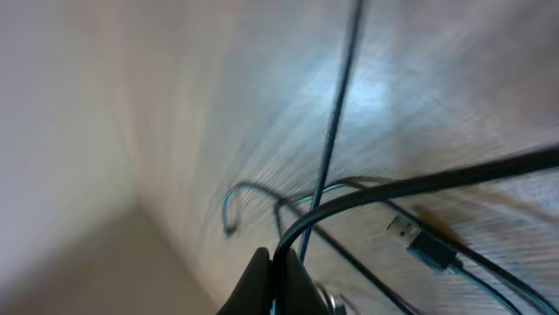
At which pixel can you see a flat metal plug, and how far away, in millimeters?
[423,245], 133 millimeters

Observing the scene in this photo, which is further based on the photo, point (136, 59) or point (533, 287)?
point (136, 59)

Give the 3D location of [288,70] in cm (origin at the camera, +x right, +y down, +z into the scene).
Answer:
(0.6, -4.5, 14.9)

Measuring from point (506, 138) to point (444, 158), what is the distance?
0.022 metres

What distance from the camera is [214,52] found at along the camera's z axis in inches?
7.36

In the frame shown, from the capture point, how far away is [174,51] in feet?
0.737

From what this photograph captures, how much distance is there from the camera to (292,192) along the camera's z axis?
8.13 inches

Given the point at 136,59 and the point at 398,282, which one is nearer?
the point at 398,282

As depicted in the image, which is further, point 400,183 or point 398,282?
point 398,282

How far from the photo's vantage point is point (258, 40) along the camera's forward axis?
15.4cm

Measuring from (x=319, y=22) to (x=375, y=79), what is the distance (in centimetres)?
3.5

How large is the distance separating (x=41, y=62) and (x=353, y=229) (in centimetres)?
36.2

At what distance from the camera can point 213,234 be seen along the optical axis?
1.397ft

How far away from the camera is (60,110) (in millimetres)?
381

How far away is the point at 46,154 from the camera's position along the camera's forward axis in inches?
17.08

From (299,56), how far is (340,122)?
0.039 meters

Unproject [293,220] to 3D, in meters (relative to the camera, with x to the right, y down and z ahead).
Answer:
(0.014, 0.051, 0.227)

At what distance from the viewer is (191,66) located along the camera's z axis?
218 millimetres
